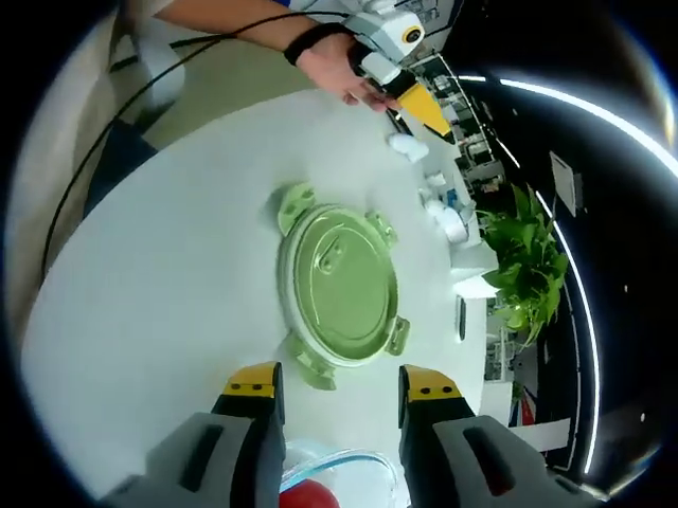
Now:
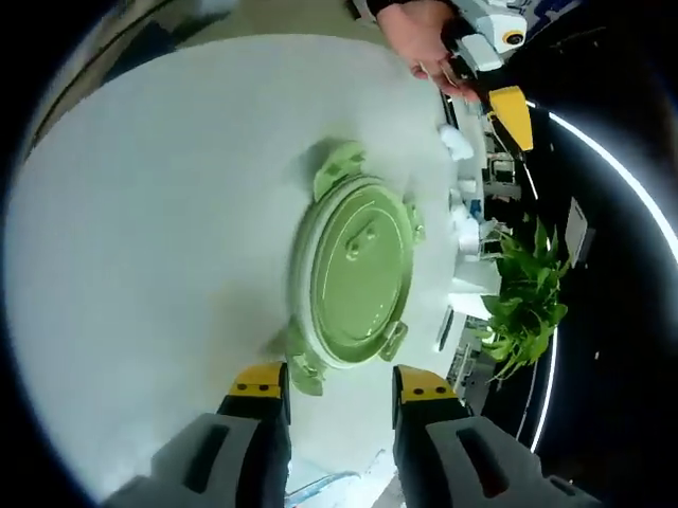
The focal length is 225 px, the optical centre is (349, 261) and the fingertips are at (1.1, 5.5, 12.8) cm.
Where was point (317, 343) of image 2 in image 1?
[318, 346]
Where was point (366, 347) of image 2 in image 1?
[369, 345]
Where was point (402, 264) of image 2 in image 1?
[382, 267]
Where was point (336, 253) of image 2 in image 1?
[313, 271]
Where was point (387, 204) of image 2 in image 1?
[349, 222]
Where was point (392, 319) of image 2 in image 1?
[389, 316]
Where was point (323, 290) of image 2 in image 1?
[312, 303]
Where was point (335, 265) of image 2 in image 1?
[315, 281]
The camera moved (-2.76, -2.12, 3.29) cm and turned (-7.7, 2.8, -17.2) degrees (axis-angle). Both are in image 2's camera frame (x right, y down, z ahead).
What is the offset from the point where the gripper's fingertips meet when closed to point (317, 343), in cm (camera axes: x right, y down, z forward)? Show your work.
Match in image 1: (318, 346)
Lens distortion: small
With the camera's turn undone = (318, 346) rotated by (7.7, -2.8, 17.2) degrees = (289, 300)
Parallax in y = 300 - 343 = -43 px
Pixels from centre = 300 - 261 = 39 px
Depth = (focal length * move down - pixels from centre * move ahead) / parallax = (225 * (-2.12) - 39 * 3.29) / (-43) = (-477 - 128.31) / (-43) = -605.31 / (-43) = 14.1 cm
Right of the camera ~ -2.1 cm
Down from the camera ~ 5.4 cm
Offset = (right, down, depth) - fingertips = (-2.1, 5.4, 14.1) - (1.1, 5.5, 12.8) = (-3.2, -0.1, 1.3) cm
Is that point where the fingertips would close? maybe
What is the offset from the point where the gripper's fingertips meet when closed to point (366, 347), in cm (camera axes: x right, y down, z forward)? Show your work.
Match in image 1: (369, 345)
Lens distortion: small
With the camera's turn undone = (369, 345) rotated by (7.7, -2.8, 17.2) degrees = (337, 313)
Parallax in y = 313 - 347 = -34 px
Pixels from centre = 313 - 261 = 52 px
Depth = (focal length * move down - pixels from centre * move ahead) / parallax = (225 * (-2.12) - 52 * 3.29) / (-34) = (-477 - 171.08) / (-34) = -648.08 / (-34) = 19.1 cm
Right of the camera ~ 1.5 cm
Down from the camera ~ 7.7 cm
Offset = (right, down, depth) - fingertips = (1.5, 7.7, 19.1) - (1.1, 5.5, 12.8) = (0.4, 2.2, 6.3) cm
Is that point where the fingertips would close? no
